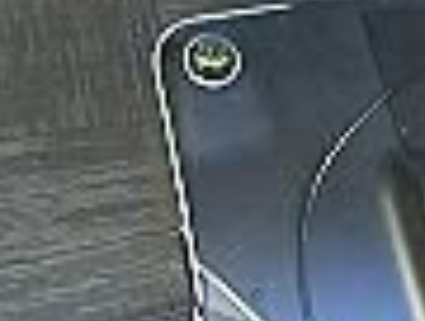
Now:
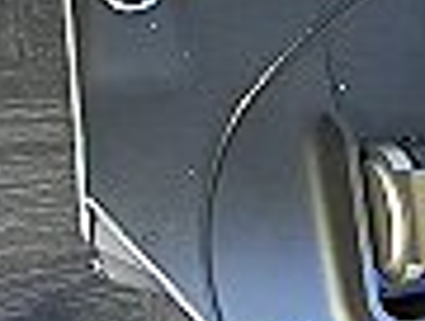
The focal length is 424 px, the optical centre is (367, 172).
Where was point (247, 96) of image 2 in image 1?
[326, 154]
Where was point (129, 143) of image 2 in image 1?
[228, 210]
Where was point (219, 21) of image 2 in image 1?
[292, 86]
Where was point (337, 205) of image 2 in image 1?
[419, 247]
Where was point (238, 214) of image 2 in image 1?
[330, 265]
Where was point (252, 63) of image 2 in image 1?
[326, 122]
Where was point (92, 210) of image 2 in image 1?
[203, 275]
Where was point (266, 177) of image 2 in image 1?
[351, 227]
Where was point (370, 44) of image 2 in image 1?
[423, 88]
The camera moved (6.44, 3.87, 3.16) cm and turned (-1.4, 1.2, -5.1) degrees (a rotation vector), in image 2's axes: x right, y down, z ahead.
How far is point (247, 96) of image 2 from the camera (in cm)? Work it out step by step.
In image 1: (326, 154)
Lens distortion: small
Corrected for the turn = (326, 154) rotated by (1.4, -1.2, 5.1) degrees = (319, 140)
Parallax in x = 319 - 247 = 72 px
Pixels from centre = 319 - 367 = -48 px
Depth = (focal length * move right - pixels from centre * move ahead) / parallax = (424 * 6.44 - (-48) * 3.16) / 72 = (2730.56 - (-151.68)) / 72 = 2882.24 / 72 = 40.0 cm
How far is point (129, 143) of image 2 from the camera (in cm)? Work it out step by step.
In image 1: (228, 210)
Lens distortion: small
Corrected for the turn = (228, 210) rotated by (1.4, -1.2, 5.1) degrees = (216, 187)
Parallax in x = 216 - 129 = 87 px
Pixels from centre = 216 - 367 = -151 px
Depth = (focal length * move right - pixels from centre * move ahead) / parallax = (424 * 6.44 - (-151) * 3.16) / 87 = (2730.56 - (-477.16)) / 87 = 3207.72 / 87 = 36.9 cm
